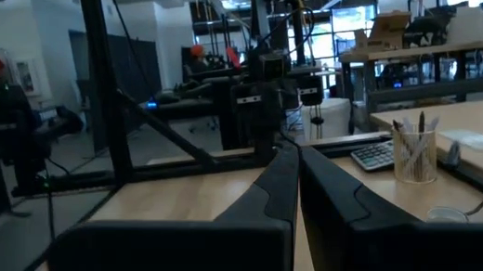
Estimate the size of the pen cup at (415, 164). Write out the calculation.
Actual size ≈ 9.9 cm
Endpoints: (414, 133), (416, 183)
Size in the image = √((416 - 414)² + (183 - 133)²) = 50 px
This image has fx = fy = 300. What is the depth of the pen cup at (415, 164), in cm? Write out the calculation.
Distance from the camera = focal length · actual size / size in the image = 300 · 9.9 / 50 = 59.4 cm
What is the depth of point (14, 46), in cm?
447.4
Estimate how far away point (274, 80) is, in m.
0.609
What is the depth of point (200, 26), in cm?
563.9
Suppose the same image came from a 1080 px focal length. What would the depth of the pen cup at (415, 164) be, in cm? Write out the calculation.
Distance from the camera = focal length · actual size / size in the image = 1080 · 9.9 / 50 = 213.8 cm
